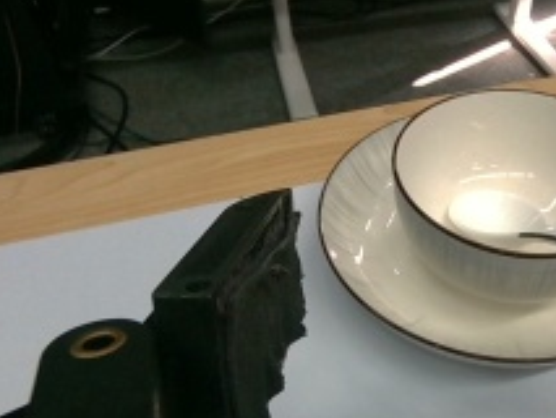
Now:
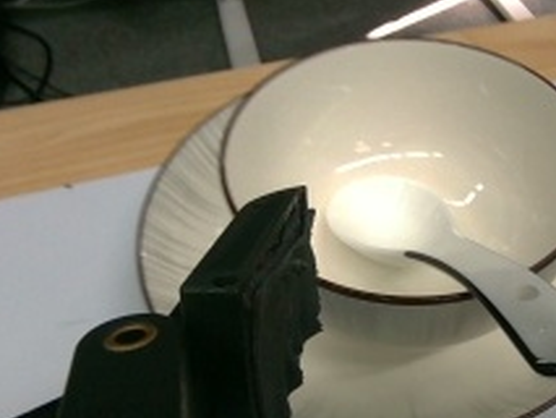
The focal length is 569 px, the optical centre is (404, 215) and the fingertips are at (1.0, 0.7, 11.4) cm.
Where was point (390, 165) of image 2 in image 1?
[493, 182]
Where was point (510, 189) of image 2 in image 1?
out of view
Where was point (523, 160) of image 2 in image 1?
out of view
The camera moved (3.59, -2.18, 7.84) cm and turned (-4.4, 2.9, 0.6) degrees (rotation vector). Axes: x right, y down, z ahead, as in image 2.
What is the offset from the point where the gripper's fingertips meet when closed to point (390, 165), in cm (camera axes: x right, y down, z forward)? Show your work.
Match in image 1: (493, 182)
Lens distortion: small
Corrected for the turn = (493, 182) rotated by (4.4, -2.9, -0.6) degrees = (464, 137)
Disparity in x = 464 - 390 = 74 px
Pixels from centre = 464 - 404 = 60 px
Depth = (focal length · move right - pixels from centre · move ahead) / disparity = (569 · 3.59 - 60 · 7.84) / 74 = (2042.71 - 470.4) / 74 = 1572.31 / 74 = 21.2 cm
Right of the camera = (x - centre x) · depth / focal length = (390 - 404) · 21.2 / 569 = -0.5 cm
Down from the camera = (y - centre y) · depth / focal length = (165 - 215) · 21.2 / 569 = -1.9 cm
From the fingertips = (right, down, depth) - fingertips = (-0.5, -1.9, 21.2) - (1.0, 0.7, 11.4) = (-1.5, -2.6, 9.8) cm
If I closed now, would that point be between the fingertips? no
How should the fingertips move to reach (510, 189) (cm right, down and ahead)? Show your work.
Match in image 1: out of view, so can't triangulate
Depth by eye ≈ 20.7 cm
Right of the camera = (x - centre x) · depth / focal length = (510 - 404) · 20.7 / 569 = 3.9 cm
Down from the camera = (y - centre y) · depth / focal length = (189 - 215) · 20.7 / 569 = -0.9 cm
From the fingertips = (right, down, depth) - fingertips = (3.9, -0.9, 20.7) - (1.0, 0.7, 11.4) = (2.9, -1.6, 9.3) cm
If I closed now, would that point be between the fingertips? no
